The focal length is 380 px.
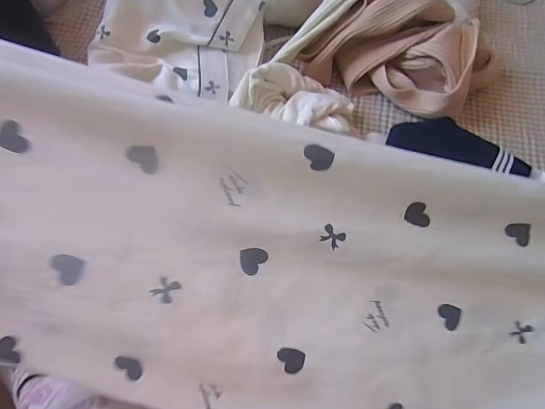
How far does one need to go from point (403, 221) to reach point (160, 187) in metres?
0.190

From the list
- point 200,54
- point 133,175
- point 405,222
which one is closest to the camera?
point 133,175

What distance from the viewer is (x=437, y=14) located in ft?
1.815

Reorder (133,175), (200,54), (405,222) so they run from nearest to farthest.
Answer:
(133,175)
(405,222)
(200,54)

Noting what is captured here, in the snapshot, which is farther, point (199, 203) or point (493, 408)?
point (493, 408)

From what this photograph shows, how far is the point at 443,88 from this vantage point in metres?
0.537

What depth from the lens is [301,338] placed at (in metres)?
0.287

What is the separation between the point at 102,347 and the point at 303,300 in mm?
155

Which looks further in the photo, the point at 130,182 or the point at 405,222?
the point at 405,222

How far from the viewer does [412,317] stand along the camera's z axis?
0.311 m

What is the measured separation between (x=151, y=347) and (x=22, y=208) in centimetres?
13.1

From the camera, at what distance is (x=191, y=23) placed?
0.520 meters

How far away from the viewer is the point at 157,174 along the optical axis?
0.897 ft

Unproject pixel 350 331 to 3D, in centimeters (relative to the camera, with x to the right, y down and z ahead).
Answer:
(6.3, 10.3, 29.9)

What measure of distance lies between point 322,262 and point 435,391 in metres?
0.148

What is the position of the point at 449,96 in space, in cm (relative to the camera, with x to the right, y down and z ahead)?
(23.5, -14.2, 51.1)

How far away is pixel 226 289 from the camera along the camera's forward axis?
11.15 inches

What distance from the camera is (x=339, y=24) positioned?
0.536 meters

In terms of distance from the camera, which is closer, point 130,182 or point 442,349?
point 130,182

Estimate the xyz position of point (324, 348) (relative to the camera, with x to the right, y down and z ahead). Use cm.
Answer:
(4.1, 11.4, 29.1)

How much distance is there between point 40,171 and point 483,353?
37.8 cm

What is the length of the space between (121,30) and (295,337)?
1.493 ft

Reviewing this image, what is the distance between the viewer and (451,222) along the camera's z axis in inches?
11.96
